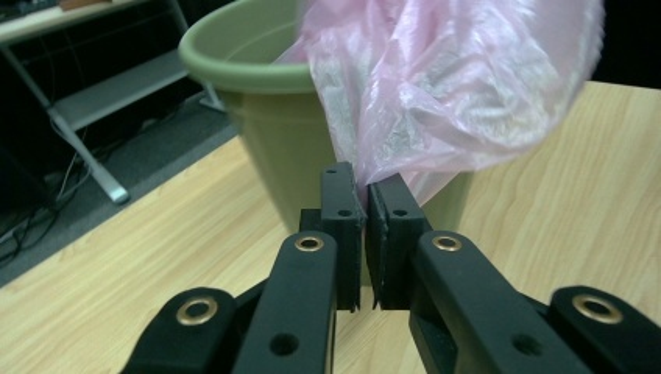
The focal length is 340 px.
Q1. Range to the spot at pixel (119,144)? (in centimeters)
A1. Depth: 190.2 centimeters.

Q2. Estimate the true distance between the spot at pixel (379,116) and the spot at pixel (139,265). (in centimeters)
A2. That's roughly 33.0 centimeters.

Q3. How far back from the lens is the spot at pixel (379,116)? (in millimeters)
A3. 110 millimeters or so.

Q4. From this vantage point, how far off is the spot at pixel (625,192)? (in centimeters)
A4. About 32.0 centimeters from the camera.

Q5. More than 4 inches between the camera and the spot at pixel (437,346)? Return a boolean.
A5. false

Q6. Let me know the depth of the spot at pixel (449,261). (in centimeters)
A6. 6.7 centimeters or so.

